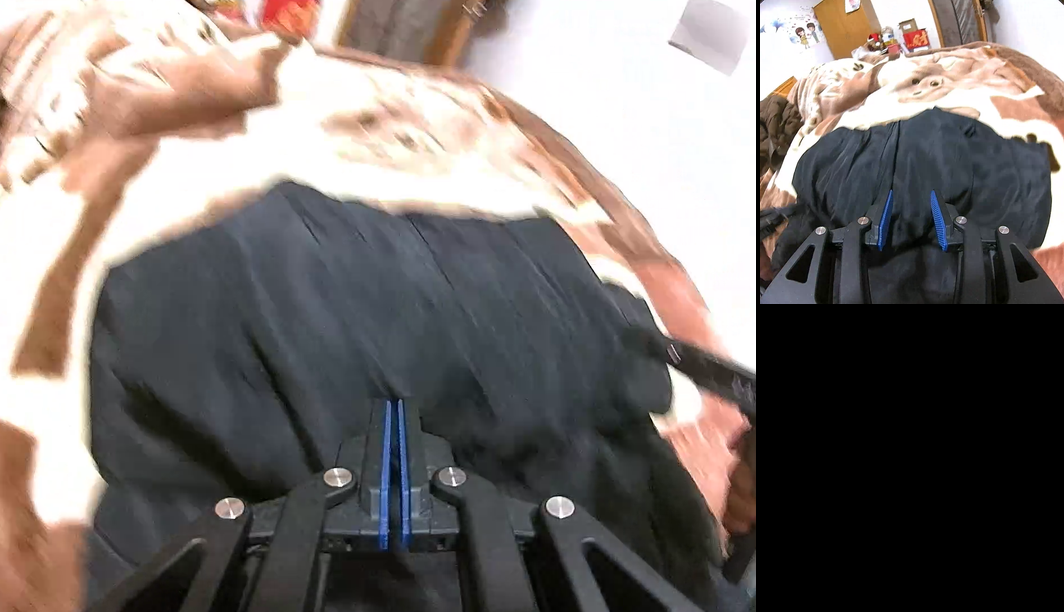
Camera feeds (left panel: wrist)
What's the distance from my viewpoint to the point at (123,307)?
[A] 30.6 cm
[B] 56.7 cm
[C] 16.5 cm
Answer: C
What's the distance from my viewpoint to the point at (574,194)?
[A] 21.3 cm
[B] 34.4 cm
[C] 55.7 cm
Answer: C
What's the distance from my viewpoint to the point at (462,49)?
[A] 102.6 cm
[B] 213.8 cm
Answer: B
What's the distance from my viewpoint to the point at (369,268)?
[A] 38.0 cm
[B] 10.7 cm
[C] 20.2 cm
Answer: C
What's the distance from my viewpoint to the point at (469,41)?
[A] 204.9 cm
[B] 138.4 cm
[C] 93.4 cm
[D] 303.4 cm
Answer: A
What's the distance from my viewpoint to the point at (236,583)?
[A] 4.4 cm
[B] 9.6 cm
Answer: A
